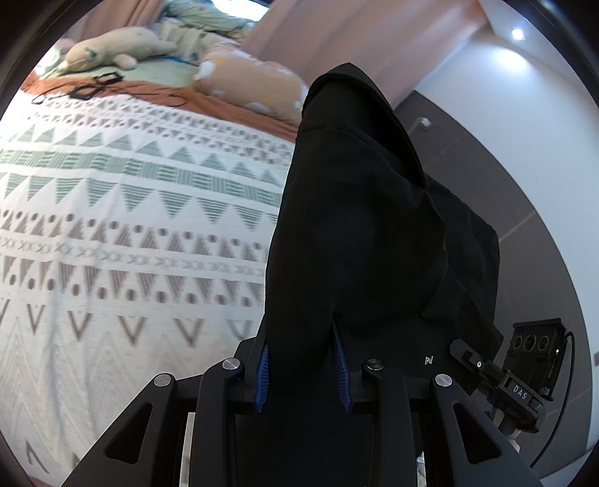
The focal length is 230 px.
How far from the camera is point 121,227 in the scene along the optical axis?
0.890 ft

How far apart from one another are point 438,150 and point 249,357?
1779 mm

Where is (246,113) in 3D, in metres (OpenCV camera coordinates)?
(-0.207, -0.563, 0.732)

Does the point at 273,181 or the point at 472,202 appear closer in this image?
the point at 273,181

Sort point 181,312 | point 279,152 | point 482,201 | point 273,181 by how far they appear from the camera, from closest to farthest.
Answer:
point 181,312 < point 273,181 < point 279,152 < point 482,201

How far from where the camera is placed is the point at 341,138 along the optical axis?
0.107m

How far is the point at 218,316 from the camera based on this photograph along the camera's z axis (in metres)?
0.300

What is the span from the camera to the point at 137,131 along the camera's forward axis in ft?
1.256

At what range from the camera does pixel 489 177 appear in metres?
1.004

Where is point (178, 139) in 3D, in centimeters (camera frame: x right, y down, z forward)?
(-31.1, -30.6, 45.9)

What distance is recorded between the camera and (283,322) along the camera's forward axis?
0.098 m

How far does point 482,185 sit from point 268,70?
136.9cm

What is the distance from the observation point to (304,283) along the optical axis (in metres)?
0.100

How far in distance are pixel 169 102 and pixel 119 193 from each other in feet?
1.499

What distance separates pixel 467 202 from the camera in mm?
1140

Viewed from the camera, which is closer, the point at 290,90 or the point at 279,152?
the point at 279,152

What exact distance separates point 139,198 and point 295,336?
0.387 metres
